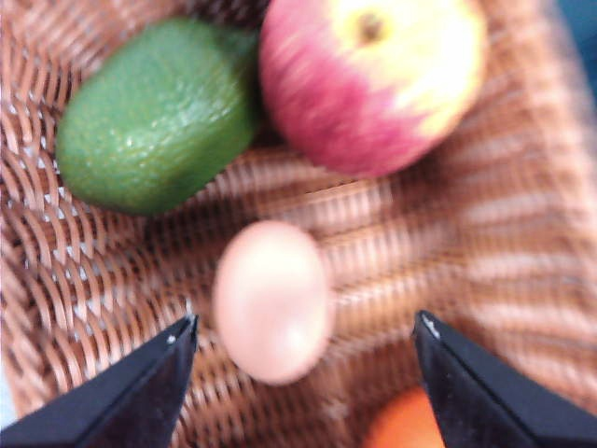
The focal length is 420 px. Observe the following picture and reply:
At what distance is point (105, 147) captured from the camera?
5.22 inches

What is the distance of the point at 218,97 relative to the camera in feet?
0.456

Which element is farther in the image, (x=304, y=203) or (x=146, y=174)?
(x=304, y=203)

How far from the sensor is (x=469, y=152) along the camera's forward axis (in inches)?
6.49

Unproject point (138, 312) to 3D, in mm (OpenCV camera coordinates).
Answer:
(-70, 36, 172)

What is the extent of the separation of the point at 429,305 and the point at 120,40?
171 millimetres

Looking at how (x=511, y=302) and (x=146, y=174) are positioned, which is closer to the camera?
(x=146, y=174)

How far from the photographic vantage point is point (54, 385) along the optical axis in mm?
137

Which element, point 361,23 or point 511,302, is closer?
point 361,23

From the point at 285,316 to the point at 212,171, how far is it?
2.32 inches

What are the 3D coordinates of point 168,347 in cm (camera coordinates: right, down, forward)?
(-3.4, 3.0, 10.2)

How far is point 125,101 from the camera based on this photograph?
0.131 meters

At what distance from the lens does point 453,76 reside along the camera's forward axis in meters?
0.121

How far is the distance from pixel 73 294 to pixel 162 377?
7.3 cm

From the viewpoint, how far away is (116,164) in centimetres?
13.5

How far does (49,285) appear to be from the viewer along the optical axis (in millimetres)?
144

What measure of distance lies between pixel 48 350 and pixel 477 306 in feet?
0.524

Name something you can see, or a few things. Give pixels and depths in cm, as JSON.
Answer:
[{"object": "egg", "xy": [272, 301], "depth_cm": 14.5}]
